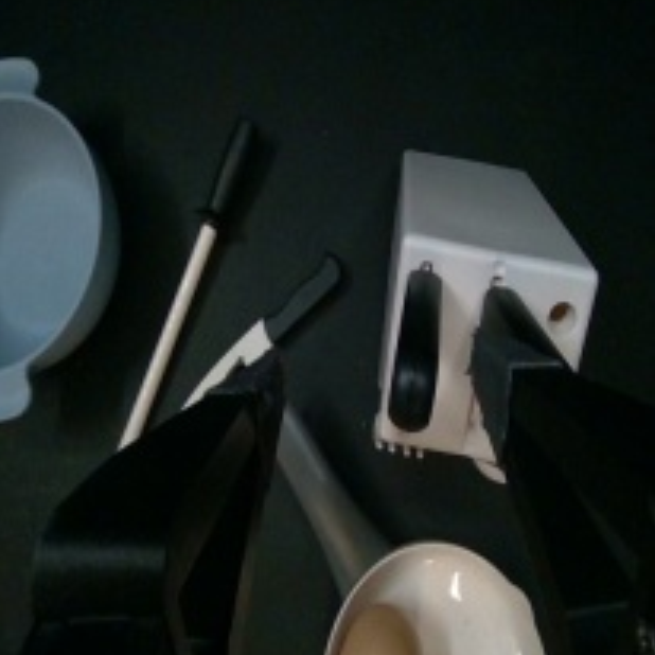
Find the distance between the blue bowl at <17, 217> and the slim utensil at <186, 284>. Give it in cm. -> 12.3cm
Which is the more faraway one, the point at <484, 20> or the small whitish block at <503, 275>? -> the point at <484, 20>
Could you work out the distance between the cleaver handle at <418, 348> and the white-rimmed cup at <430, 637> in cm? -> 19.0cm
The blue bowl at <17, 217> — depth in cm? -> 33.6cm
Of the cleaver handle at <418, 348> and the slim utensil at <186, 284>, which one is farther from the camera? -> the slim utensil
